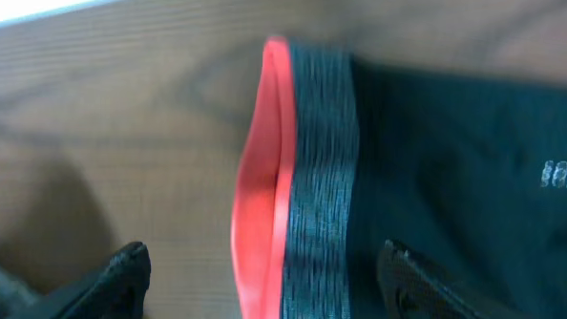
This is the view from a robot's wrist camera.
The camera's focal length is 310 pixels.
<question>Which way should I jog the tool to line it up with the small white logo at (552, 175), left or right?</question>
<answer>right</answer>
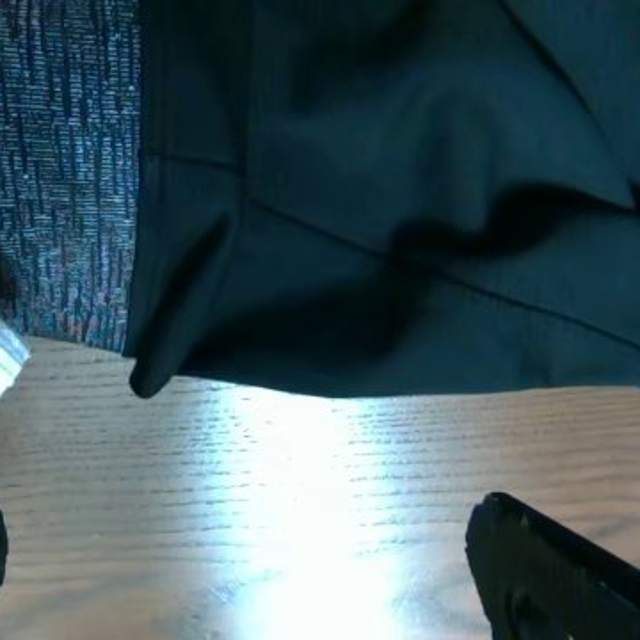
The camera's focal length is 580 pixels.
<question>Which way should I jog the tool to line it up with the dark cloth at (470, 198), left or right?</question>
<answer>right</answer>
